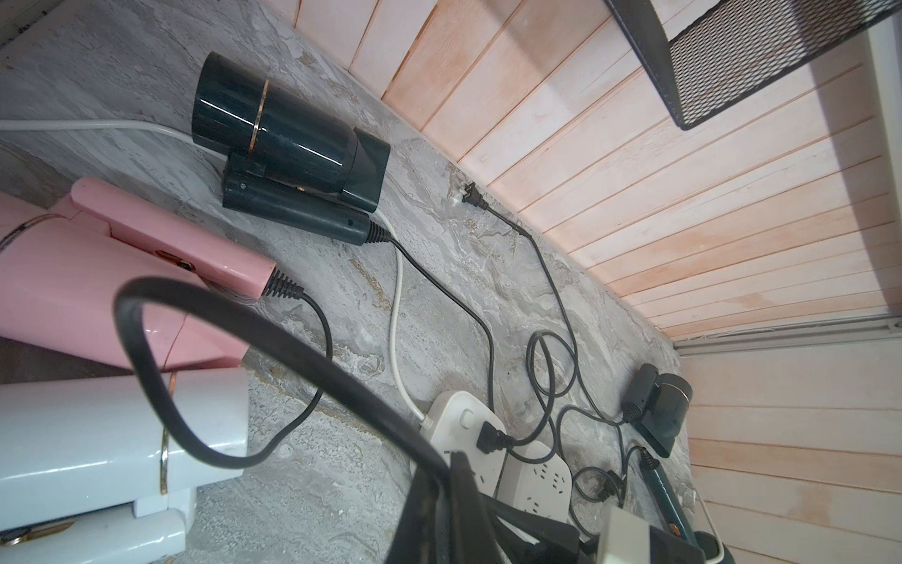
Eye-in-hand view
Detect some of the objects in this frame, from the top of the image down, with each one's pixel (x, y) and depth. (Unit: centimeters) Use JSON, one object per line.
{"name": "black power plug", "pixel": [472, 196], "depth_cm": 43.9}
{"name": "white power strip", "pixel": [458, 418], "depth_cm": 32.5}
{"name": "black power plug", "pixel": [490, 439], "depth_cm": 32.5}
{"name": "black power plug", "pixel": [614, 484], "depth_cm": 47.8}
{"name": "white power strip", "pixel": [544, 489], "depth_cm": 37.2}

